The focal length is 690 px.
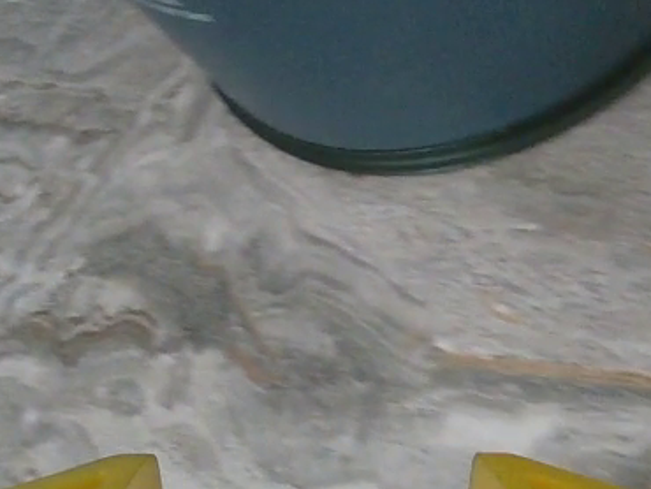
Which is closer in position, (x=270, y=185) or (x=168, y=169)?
(x=270, y=185)

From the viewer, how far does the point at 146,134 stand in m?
0.320

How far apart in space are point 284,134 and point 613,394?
148mm

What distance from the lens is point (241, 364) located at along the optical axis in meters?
0.263

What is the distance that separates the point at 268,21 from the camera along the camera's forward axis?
185mm

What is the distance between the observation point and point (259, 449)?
0.817 feet

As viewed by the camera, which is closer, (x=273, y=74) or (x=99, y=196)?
(x=273, y=74)

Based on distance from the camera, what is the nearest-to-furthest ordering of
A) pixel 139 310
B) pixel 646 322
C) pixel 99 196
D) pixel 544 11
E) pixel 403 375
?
1. pixel 544 11
2. pixel 646 322
3. pixel 403 375
4. pixel 139 310
5. pixel 99 196

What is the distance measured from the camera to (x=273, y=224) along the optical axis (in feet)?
0.905

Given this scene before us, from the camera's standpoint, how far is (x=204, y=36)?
0.205 m

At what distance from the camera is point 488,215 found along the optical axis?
0.241 metres

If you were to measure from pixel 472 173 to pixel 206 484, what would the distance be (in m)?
0.149

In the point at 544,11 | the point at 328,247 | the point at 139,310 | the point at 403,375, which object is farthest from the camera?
the point at 139,310

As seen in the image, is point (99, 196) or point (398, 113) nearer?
point (398, 113)

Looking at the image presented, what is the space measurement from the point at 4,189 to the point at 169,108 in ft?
0.340

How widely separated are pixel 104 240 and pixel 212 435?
10.7cm

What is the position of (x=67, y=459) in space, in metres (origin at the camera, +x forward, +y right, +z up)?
(0.281, -0.106, -0.089)

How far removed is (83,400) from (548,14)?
22.9cm

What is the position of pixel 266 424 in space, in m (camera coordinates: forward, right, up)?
(0.251, -0.022, -0.065)

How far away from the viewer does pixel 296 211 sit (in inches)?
10.77

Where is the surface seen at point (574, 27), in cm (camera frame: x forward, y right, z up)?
(20.3, 7.3, 6.4)

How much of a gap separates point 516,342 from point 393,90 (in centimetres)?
9.0

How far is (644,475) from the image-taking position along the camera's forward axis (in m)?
0.199
